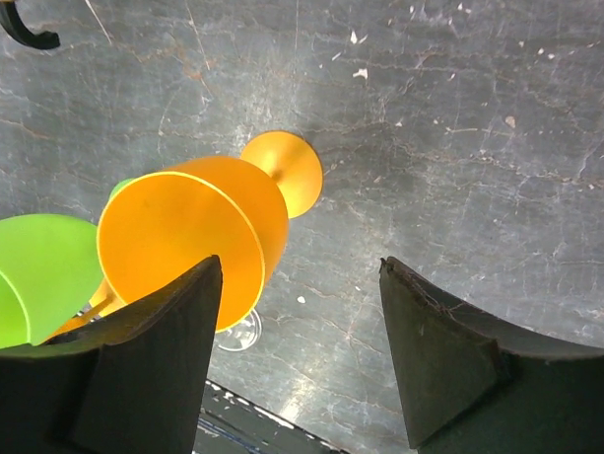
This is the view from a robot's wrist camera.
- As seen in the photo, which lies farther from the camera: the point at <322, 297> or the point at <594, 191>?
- the point at <322, 297>
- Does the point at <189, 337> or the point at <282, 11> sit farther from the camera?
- the point at <282, 11>
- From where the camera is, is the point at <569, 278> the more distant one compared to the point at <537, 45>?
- yes
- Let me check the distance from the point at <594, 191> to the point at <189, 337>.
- ~29.8cm
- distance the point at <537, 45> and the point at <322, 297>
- ~25.3cm
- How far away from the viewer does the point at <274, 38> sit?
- ~28.8cm
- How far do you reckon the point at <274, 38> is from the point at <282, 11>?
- ~1.9cm
